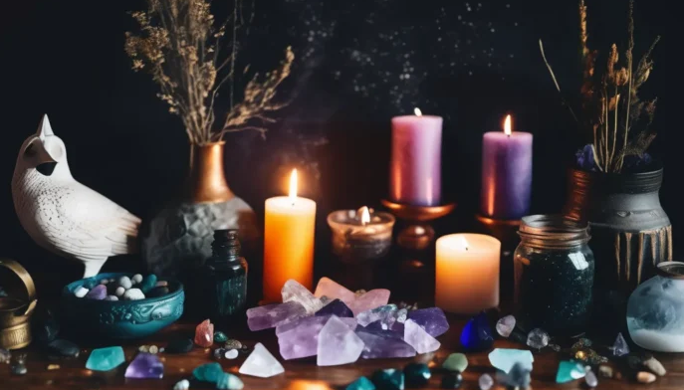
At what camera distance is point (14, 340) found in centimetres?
119

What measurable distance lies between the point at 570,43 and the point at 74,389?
1100mm

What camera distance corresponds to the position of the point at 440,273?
137 centimetres

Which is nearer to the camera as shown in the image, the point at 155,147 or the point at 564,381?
the point at 564,381

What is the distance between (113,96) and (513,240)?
843mm

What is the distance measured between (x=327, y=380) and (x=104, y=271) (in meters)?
0.68

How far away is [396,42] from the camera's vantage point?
1517mm

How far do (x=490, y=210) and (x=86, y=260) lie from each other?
759 millimetres

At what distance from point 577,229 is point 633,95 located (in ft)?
0.94

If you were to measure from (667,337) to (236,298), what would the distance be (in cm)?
70

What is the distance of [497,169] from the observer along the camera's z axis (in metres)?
1.43

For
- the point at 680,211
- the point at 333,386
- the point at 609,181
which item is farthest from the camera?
the point at 680,211

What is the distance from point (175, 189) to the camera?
1.53m

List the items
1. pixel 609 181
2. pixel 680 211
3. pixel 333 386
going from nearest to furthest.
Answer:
pixel 333 386, pixel 609 181, pixel 680 211

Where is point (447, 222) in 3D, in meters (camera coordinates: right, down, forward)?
(0.22, 0.06, 1.59)

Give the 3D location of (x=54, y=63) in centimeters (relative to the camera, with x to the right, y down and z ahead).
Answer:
(-58, -26, 151)

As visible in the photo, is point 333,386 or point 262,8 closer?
point 333,386

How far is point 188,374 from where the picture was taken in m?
1.11

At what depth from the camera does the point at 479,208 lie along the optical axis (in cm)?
150

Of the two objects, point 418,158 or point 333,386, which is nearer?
point 333,386

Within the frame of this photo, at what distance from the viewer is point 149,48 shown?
1.30 meters

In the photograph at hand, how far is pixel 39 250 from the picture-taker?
1.57 m

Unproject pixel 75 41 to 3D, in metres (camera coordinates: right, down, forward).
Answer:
(-0.53, -0.31, 1.50)
